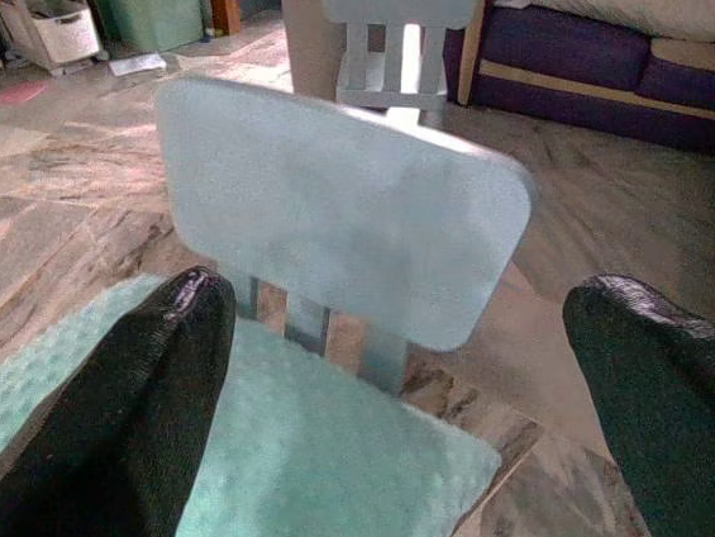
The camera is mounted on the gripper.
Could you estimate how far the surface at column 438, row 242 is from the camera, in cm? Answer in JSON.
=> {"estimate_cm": 43.2}
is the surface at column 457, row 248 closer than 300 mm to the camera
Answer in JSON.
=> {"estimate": false}
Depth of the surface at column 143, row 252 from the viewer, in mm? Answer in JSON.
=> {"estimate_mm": 1294}
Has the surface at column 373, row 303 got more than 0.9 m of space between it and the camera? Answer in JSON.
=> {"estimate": false}
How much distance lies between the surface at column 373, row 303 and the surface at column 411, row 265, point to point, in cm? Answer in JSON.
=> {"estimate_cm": 6.1}
